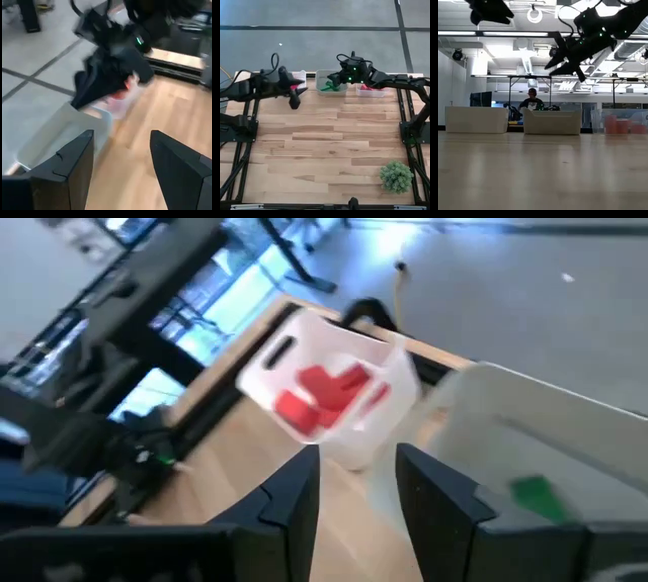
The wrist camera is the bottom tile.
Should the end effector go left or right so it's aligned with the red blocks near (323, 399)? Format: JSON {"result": "left"}
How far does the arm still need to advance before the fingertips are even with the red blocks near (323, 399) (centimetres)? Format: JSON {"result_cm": 26.0}
